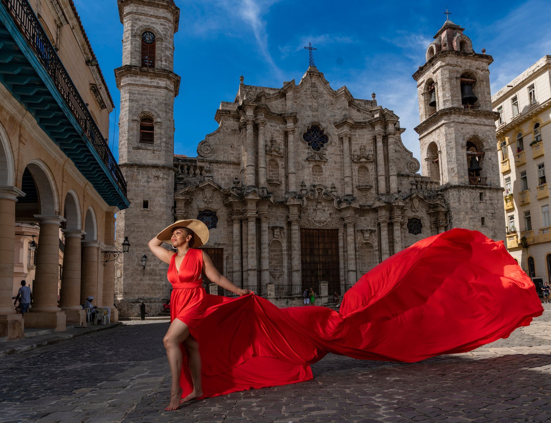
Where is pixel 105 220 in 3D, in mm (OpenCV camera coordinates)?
(-7818, 430, 21281)

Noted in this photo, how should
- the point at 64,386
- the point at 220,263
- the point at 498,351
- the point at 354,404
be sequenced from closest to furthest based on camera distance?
the point at 354,404 < the point at 64,386 < the point at 498,351 < the point at 220,263

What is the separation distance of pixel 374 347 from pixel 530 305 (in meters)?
2.32

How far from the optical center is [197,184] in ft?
83.6

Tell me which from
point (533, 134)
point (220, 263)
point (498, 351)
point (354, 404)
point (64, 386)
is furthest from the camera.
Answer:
point (533, 134)

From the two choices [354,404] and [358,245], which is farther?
[358,245]

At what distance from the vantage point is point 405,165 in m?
30.1

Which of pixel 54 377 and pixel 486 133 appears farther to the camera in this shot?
pixel 486 133

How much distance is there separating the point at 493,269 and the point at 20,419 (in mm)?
6364

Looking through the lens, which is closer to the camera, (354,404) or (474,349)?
(354,404)

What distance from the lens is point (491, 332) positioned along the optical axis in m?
6.42

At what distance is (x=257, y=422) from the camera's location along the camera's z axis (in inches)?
159

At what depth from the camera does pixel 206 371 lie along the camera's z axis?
203 inches

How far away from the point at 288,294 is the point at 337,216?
5627 millimetres

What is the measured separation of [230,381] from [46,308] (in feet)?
32.8

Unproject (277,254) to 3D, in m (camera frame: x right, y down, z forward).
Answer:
(0.14, 2.47, 26.45)

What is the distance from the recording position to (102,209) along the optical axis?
20312mm

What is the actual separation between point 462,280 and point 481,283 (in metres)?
0.28

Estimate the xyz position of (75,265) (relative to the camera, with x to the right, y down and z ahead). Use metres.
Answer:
(-6.76, 1.83, 15.63)

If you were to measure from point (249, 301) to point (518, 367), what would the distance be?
3.87m

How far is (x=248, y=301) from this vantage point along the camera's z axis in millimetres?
5609

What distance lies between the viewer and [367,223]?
28203 mm

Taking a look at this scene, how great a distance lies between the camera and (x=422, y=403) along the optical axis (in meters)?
4.51
